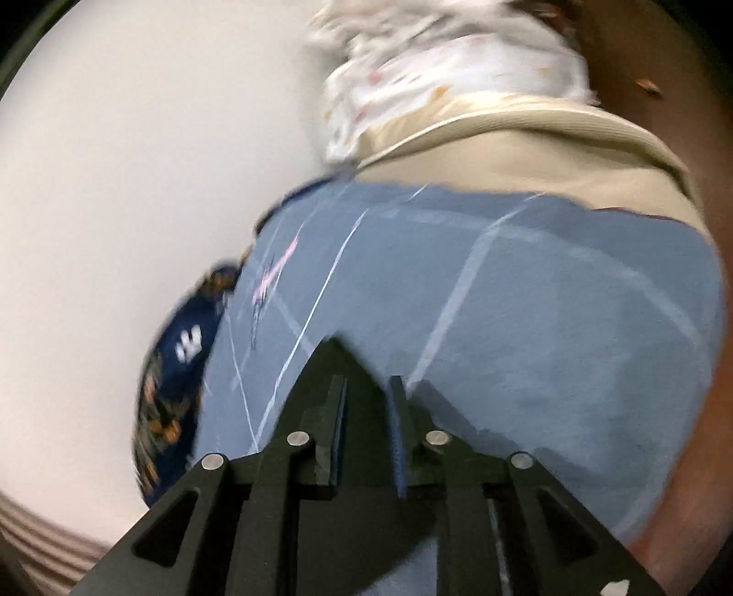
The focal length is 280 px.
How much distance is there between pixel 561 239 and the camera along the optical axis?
0.094m

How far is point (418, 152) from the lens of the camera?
284 millimetres

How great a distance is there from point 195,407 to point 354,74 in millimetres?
760

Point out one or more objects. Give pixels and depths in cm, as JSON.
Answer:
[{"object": "sheet", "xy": [550, 298], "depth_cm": 9.1}]

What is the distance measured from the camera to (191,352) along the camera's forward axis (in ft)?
1.659

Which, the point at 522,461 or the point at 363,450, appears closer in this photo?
the point at 522,461

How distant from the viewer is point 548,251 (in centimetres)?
9.7

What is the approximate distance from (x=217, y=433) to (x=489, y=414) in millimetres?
417

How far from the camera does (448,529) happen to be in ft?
0.148

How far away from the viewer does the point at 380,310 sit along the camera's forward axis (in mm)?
165

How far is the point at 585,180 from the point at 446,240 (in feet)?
0.479

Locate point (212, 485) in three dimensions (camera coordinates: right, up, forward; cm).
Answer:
(-4.0, -4.5, 5.5)

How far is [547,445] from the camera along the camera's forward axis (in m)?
0.074

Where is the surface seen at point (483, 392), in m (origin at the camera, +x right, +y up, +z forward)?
(0.046, -0.031, 0.101)

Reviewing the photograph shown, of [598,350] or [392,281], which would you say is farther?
[392,281]

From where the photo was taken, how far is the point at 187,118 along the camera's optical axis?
1.427 ft

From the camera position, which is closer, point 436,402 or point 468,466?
point 468,466

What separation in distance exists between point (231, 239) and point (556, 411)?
66.5 cm
